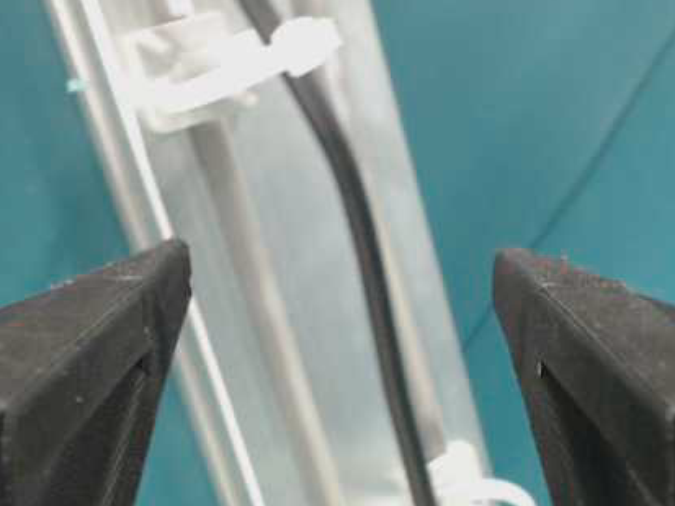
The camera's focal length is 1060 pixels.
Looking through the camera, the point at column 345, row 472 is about 250mm away.
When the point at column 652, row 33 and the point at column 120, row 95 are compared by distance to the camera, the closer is the point at column 120, row 95.
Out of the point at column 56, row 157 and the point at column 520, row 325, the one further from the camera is the point at column 56, row 157.
